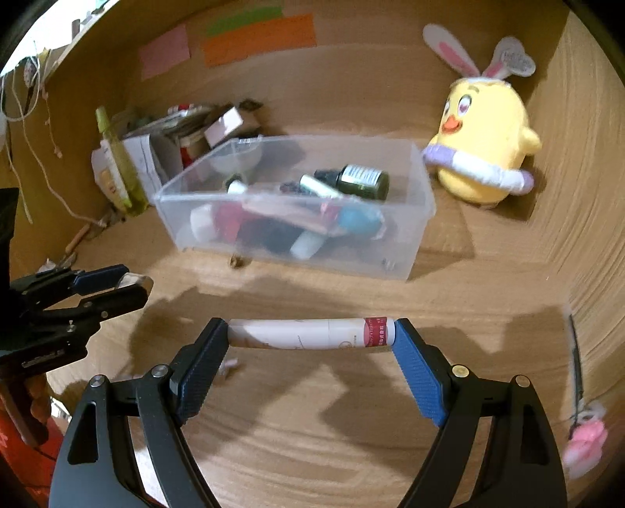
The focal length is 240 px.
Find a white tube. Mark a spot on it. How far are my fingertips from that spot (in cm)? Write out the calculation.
Where the fingertips would meet: pixel (309, 326), depth ≈ 12.9 cm
White tube: pixel (361, 332), depth ≈ 10.8 cm
Ahead = object depth − fingertip depth = 10.8 − 12.9 = -2.1 cm
Right of the fingertips ≈ 2.4 cm
Down from the fingertips ≈ -0.3 cm
Total distance = √(ahead² + right² + down²) = √((-2.1)² + 2.4² + (-0.3)²) = 3.2 cm
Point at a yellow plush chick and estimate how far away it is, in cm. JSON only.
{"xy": [484, 122], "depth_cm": 18.2}
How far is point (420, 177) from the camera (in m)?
0.18
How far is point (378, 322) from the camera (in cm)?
11.0
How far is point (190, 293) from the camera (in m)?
0.21
